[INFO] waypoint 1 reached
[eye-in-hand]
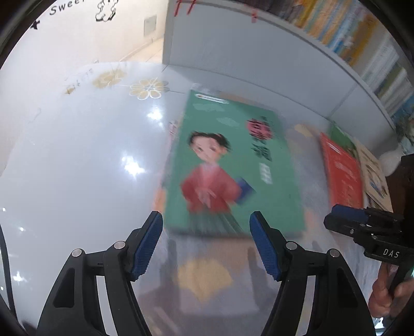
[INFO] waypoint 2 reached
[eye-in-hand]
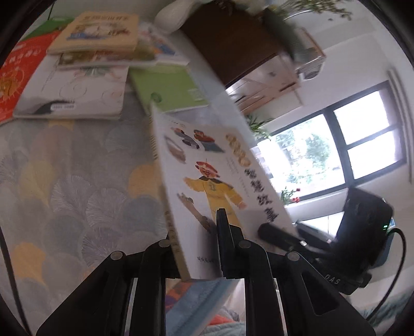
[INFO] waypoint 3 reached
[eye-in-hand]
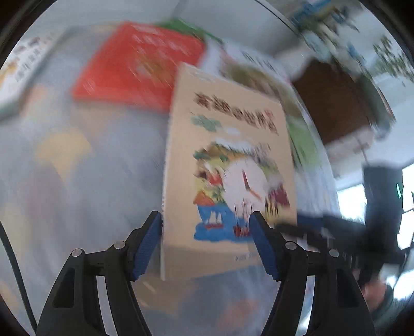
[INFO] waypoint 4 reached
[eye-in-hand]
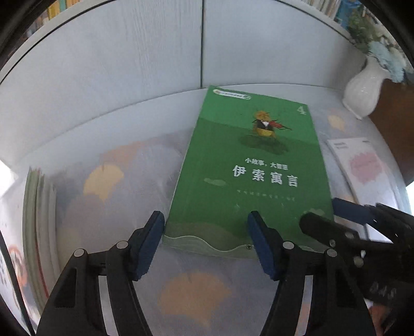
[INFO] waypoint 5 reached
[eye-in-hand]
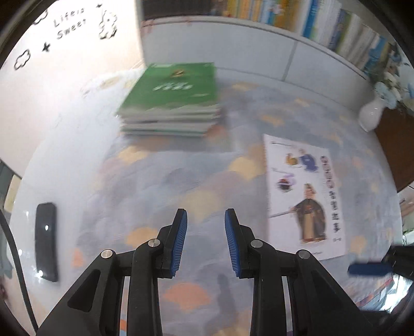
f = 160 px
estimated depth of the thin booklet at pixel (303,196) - 210 mm
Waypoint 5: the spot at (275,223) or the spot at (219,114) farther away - the spot at (219,114)
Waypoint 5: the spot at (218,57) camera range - 386 mm
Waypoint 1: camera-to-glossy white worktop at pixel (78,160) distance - 157 mm
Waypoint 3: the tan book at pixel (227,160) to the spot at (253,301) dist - 165 mm
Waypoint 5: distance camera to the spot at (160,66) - 311 mm
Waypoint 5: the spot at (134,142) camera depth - 255 mm
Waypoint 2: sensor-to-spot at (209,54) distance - 410 mm
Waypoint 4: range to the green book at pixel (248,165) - 137 mm
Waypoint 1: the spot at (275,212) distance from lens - 168 mm
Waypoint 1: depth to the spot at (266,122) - 244 mm
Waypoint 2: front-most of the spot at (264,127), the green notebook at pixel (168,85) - the green notebook at pixel (168,85)
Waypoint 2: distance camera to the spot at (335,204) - 1272 mm
